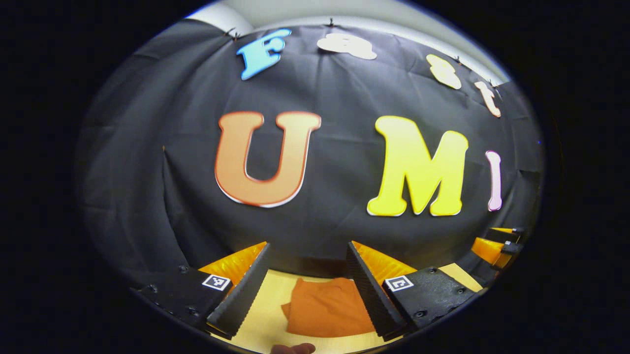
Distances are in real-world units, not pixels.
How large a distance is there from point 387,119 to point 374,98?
0.085m

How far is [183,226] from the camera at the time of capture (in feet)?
1.462

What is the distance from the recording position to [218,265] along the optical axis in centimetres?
9.0

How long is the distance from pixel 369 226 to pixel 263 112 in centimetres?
47.2

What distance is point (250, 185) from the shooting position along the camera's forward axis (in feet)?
1.345

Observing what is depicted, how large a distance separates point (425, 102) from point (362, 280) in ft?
1.901

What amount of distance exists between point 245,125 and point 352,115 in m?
0.307

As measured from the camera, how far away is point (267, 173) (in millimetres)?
410

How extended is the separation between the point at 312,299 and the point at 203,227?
47.4cm

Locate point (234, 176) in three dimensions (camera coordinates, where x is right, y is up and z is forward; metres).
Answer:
(-0.226, 0.015, 0.411)

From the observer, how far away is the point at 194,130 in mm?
409

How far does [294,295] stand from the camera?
0.379m

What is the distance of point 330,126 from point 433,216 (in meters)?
0.424

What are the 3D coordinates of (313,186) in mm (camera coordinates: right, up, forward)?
(1, -17, 399)

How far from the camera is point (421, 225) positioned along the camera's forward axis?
363mm

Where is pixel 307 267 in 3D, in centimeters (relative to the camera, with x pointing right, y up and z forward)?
(-1.7, -31.9, 43.6)

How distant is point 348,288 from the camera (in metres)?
0.423

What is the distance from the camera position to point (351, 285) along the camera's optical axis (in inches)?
17.14
